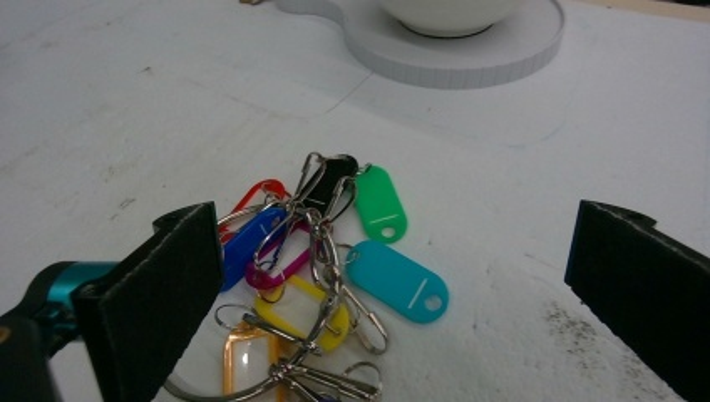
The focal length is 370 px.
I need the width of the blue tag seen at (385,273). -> 2.1 cm
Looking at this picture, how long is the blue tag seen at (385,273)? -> 4.7 cm
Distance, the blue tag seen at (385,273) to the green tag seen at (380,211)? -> 3.4 cm
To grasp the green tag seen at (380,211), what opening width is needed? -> 2.1 cm
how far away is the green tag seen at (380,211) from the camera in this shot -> 17.8 cm
